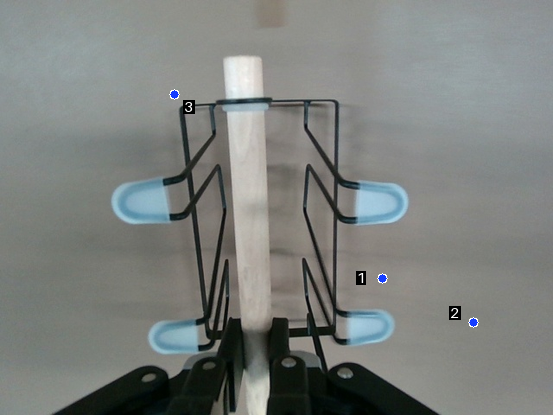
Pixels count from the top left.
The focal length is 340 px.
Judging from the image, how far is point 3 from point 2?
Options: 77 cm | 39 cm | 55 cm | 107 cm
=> 39 cm
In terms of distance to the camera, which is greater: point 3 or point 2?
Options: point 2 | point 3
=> point 2
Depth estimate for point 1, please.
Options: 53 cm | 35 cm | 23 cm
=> 35 cm
